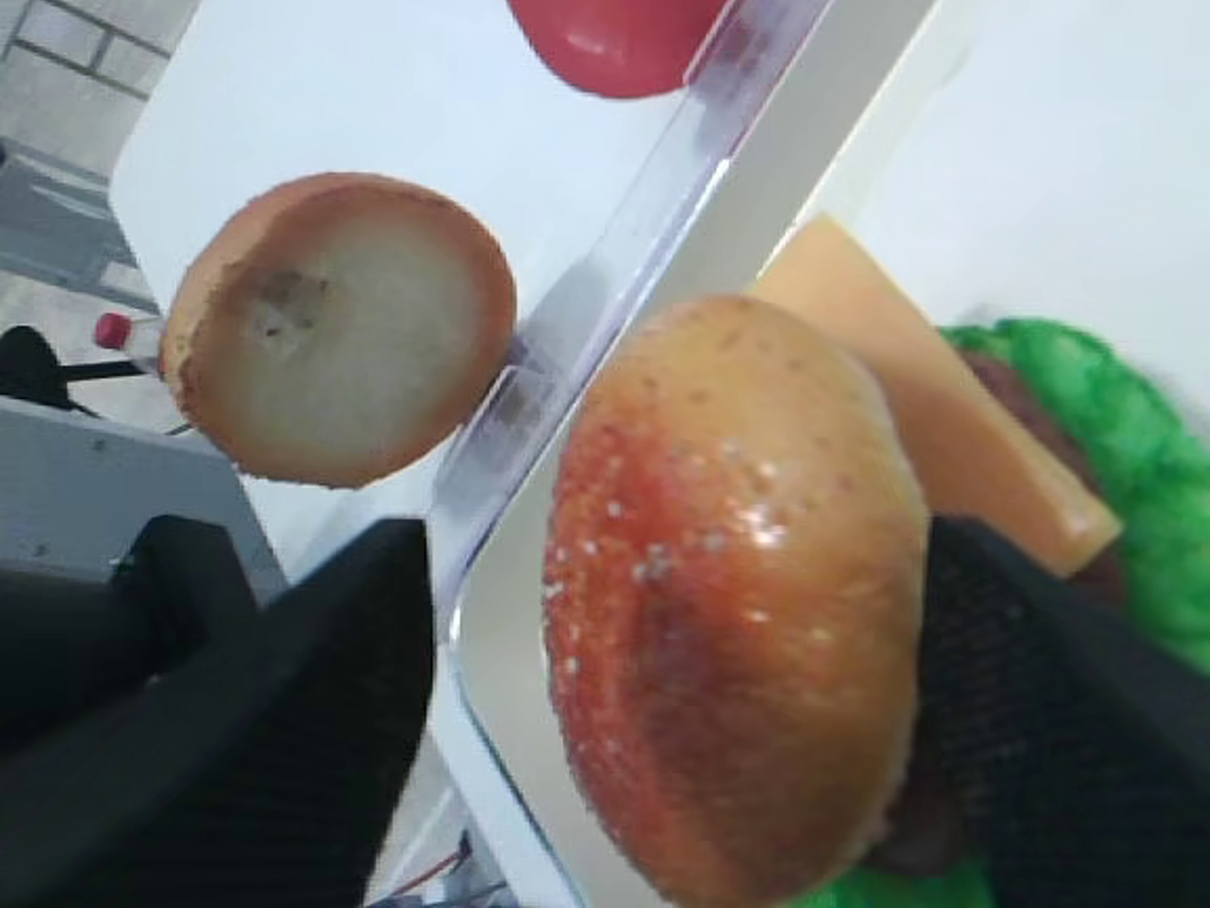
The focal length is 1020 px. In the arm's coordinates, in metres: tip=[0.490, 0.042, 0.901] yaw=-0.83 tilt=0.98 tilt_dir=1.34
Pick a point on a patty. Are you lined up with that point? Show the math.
Patty: pixel (927, 833)
Spot straight below the gripper: (696, 586)
Gap right in the picture ≈ -0.004 m
Gap up in the picture ≈ -0.029 m
Picture right, in the arm's axes = (cos(yaw), sin(yaw)) = (cos(-0.83), sin(-0.83)) = (0.675, -0.738)
Picture up, in the arm's axes = (-sin(yaw), cos(yaw)) = (0.738, 0.675)
Move = gap right × picture right + gap up × picture up = -0.004 × (0.675, -0.738) + (-0.029) × (0.738, 0.675) = (-0.024, -0.017) m
Goal = tip + move = (0.490, 0.042) + (-0.024, -0.017) = (0.466, 0.025) m
Length of the move = √((-0.024)² + (-0.017)²) = 0.029 m
Lined up (within 0.02 m)? 0.029 ≥ 0.02, so no
